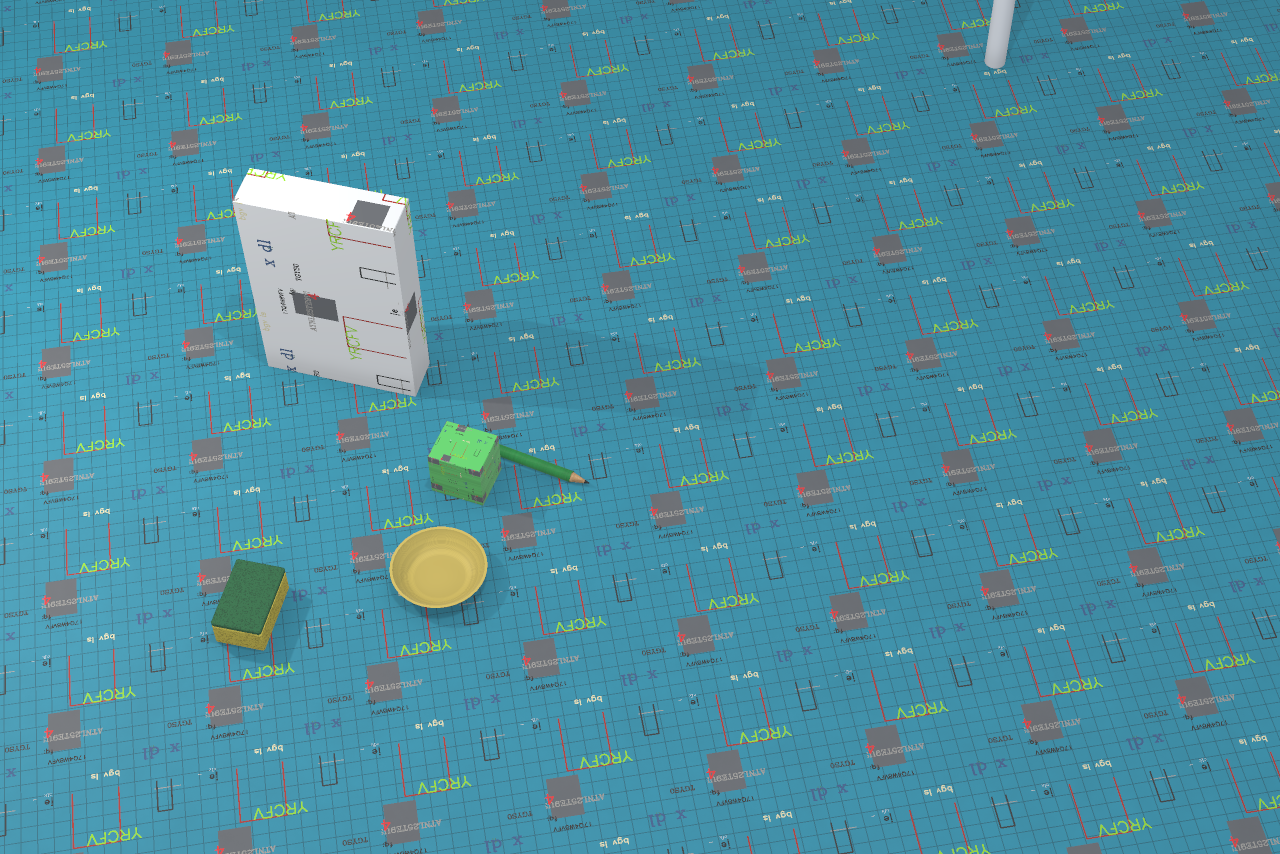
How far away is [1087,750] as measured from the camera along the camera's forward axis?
242.8 cm

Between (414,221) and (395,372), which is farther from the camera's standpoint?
(414,221)

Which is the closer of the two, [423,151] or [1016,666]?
[1016,666]

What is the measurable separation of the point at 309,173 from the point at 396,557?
64.0cm

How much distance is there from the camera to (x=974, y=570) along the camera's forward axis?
2.570 meters

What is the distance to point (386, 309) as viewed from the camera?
2608 mm

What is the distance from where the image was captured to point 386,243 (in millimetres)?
2514

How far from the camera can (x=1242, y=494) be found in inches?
103.63

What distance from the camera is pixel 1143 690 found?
2.473m

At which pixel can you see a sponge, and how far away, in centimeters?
(250, 604), 250.3 centimeters

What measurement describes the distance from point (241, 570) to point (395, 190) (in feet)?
2.076

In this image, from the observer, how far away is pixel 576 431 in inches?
106.11

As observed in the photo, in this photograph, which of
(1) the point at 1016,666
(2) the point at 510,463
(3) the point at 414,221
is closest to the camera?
(1) the point at 1016,666

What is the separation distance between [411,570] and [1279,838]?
98.7 cm

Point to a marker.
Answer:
(540, 465)

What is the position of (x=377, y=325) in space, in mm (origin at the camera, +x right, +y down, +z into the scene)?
(-306, -118, 2636)

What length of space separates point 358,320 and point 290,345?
4.74 inches

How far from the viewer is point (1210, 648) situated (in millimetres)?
2505

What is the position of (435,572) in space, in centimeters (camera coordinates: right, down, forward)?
(-23.2, 16.5, 256.9)
